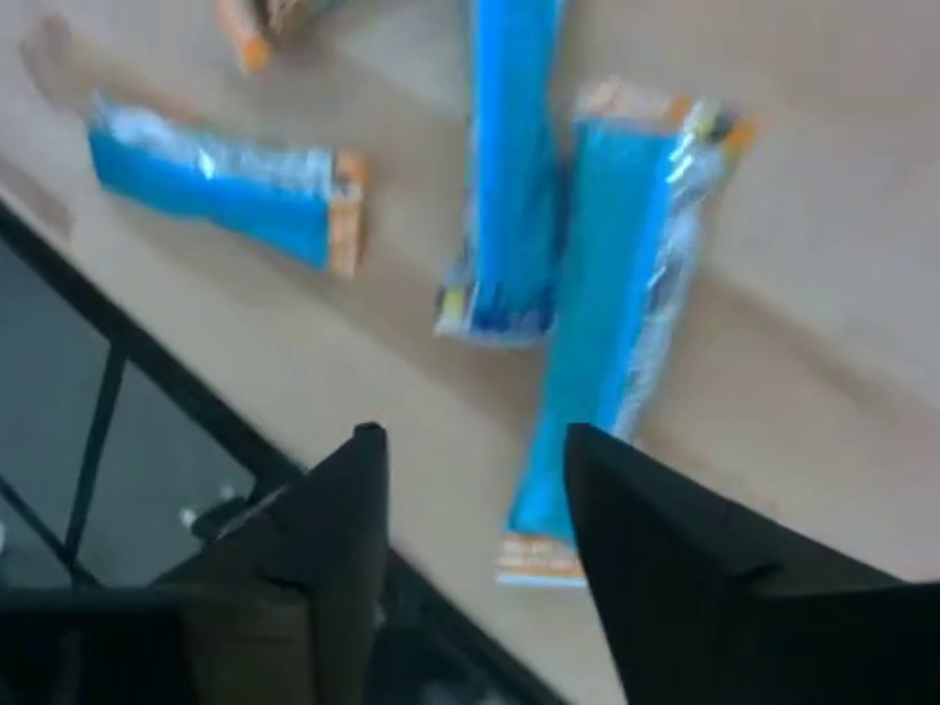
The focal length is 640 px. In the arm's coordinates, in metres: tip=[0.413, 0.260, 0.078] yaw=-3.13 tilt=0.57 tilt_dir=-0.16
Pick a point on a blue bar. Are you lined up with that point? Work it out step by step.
Blue bar: pixel (610, 333)
Going straight down, the gripper lands at: (598, 371)
Offset right in the image: about 0.002 m
Offset up in the image: about 0.010 m
Image right, in the arm's axes = (cos(yaw), sin(yaw)) = (cos(-3.13), sin(-3.13)) = (-1.000, -0.012)
Image up, in the arm's axes = (-sin(yaw), cos(yaw)) = (0.012, -1.000)
Move = offset right * image right + offset up * image up = 0.002 * (-1.000, -0.012) + 0.010 * (0.012, -1.000) = (-0.002, -0.010) m
Target = tip + move = (0.413, 0.260) + (-0.002, -0.010) = (0.411, 0.250) m
Length of the move = sqrt((-0.002)^2 + (-0.010)^2) = 0.010 m
Lined up (within 0.02 m)? 0.010 < 0.02, so yes
